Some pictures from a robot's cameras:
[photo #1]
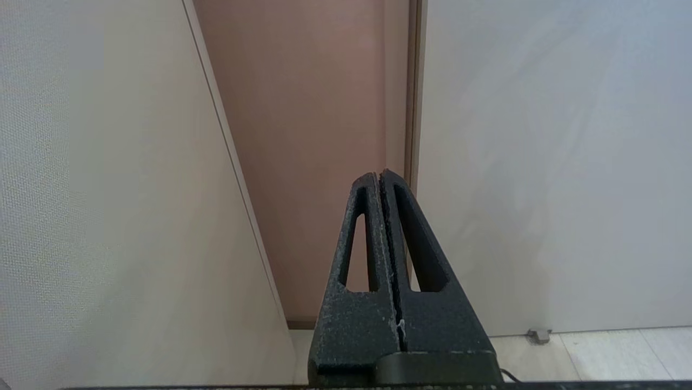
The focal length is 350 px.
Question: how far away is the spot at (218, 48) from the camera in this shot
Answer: Approximately 55.0 centimetres

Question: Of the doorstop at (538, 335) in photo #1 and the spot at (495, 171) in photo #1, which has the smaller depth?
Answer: The spot at (495, 171) in photo #1

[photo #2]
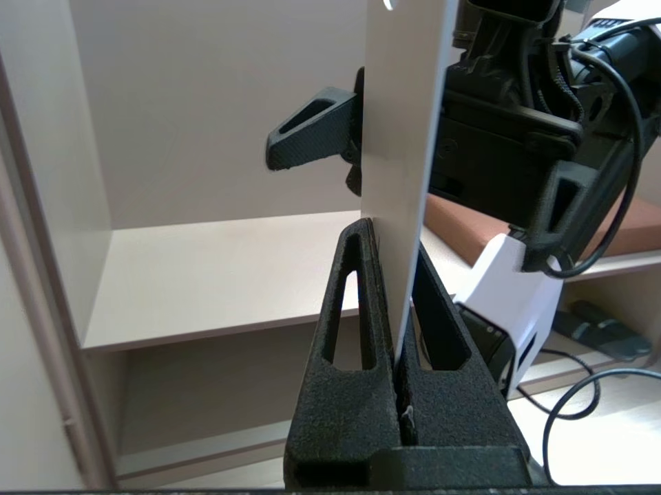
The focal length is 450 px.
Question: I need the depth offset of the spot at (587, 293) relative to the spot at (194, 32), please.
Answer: Approximately 50.7 centimetres

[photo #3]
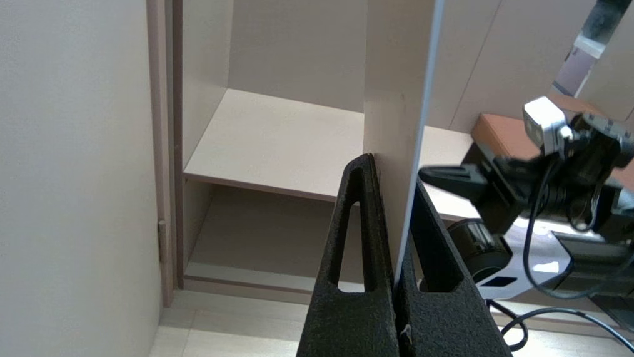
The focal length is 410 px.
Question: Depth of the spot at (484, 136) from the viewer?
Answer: Approximately 120.7 centimetres

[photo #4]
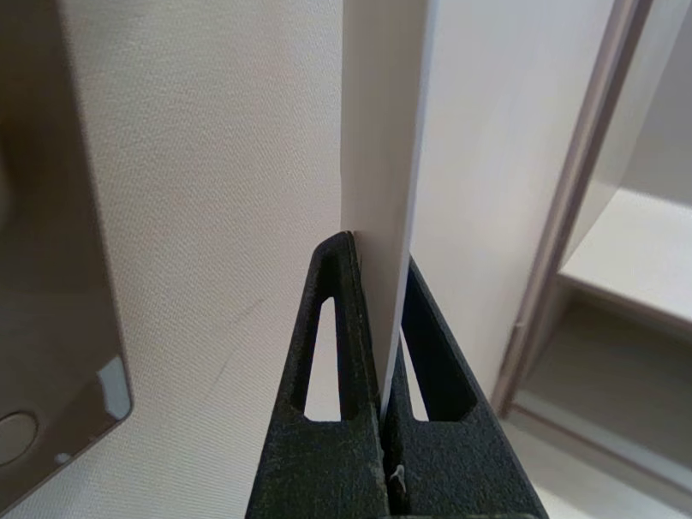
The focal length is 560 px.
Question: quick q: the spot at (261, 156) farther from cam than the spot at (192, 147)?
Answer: Yes

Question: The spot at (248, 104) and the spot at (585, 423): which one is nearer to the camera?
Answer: The spot at (248, 104)

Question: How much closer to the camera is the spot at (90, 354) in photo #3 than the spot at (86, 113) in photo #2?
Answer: 35.6 centimetres

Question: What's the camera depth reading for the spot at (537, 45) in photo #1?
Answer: Approximately 44.6 centimetres

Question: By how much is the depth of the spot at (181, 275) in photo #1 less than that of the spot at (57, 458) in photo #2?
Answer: 26.4 centimetres

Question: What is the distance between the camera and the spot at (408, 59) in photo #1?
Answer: Approximately 53.3 centimetres

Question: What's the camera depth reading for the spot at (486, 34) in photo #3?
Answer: Approximately 113.5 centimetres

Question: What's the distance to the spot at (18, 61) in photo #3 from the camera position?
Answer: Approximately 37.4 centimetres

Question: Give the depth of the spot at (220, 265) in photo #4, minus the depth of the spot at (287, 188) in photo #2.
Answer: -97.2 centimetres

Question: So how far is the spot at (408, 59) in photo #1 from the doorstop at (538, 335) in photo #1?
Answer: Approximately 68.8 centimetres

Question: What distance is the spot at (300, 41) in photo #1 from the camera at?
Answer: Approximately 53.5 centimetres

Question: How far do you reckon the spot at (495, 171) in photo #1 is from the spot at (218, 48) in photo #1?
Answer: Approximately 47.2 centimetres

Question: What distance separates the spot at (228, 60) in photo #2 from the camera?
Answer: Approximately 101.6 centimetres

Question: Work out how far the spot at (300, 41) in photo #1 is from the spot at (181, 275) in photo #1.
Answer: Approximately 37.2 centimetres

